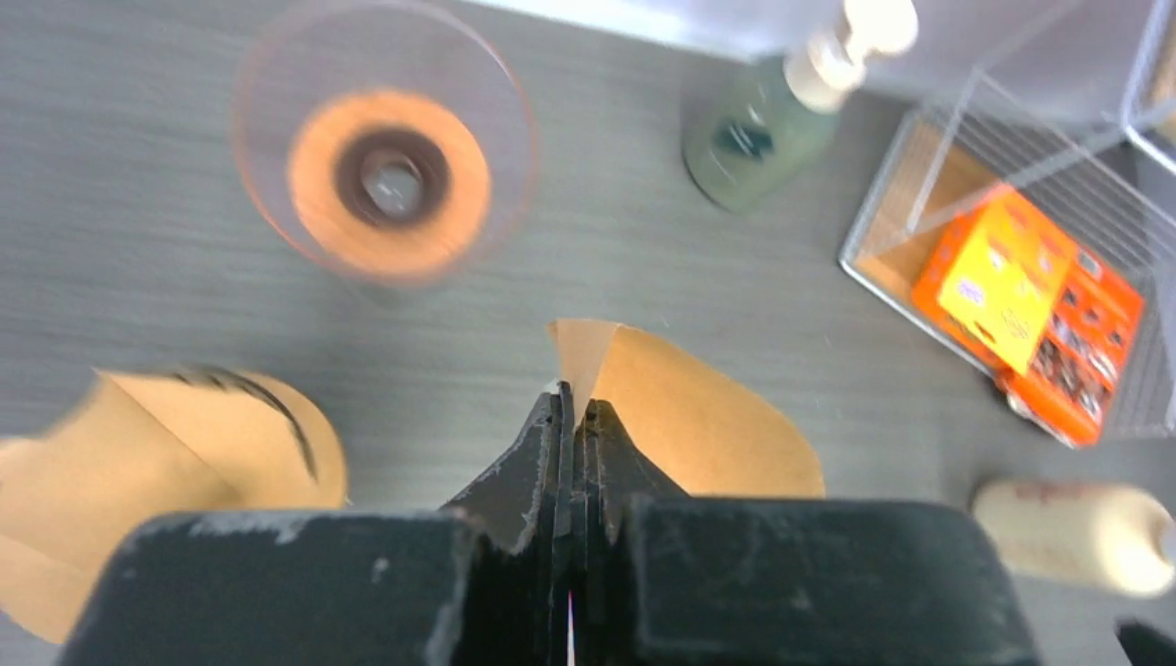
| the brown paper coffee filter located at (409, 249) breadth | 0.100 m. |
